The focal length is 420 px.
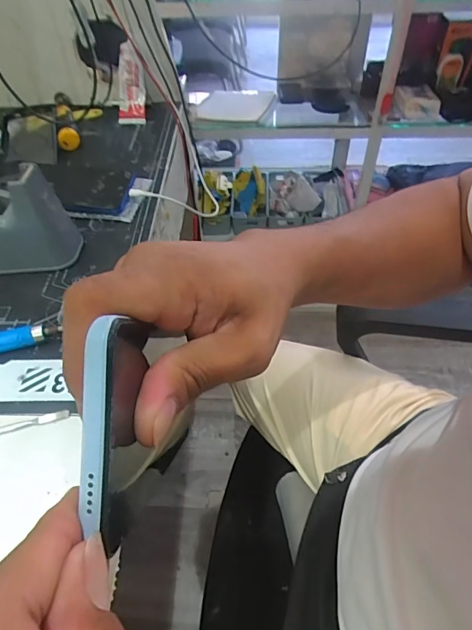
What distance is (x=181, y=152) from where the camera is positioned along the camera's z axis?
2.250 feet

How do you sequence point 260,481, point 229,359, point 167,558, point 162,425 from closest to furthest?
point 162,425 → point 229,359 → point 260,481 → point 167,558

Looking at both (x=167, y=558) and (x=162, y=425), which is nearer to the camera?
(x=162, y=425)

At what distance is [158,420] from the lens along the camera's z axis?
151 mm

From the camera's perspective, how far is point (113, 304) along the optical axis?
0.472ft

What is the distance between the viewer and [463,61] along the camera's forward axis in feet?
3.554

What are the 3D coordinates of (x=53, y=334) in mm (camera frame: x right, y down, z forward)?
(-171, 18, 397)

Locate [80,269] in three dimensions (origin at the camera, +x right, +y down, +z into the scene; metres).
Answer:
(-0.172, -0.050, 0.465)

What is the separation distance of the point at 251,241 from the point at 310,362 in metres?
0.391

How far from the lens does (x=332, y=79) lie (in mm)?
1137

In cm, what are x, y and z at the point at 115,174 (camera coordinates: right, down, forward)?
(-15.5, -18.0, 54.2)

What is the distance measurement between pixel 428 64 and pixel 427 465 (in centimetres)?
116.1

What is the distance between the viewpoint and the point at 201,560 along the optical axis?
3.189ft

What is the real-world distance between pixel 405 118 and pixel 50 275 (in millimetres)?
920

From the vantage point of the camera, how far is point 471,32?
1.041 metres

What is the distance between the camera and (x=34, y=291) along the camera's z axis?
1.463ft

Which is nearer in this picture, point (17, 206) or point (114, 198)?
point (17, 206)

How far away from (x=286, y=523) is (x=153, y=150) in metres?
0.554

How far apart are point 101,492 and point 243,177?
1.207 metres

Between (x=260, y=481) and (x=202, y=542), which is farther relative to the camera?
(x=202, y=542)

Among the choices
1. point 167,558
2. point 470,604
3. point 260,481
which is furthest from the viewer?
point 167,558

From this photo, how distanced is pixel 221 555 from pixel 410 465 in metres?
0.363

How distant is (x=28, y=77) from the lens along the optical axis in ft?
2.177
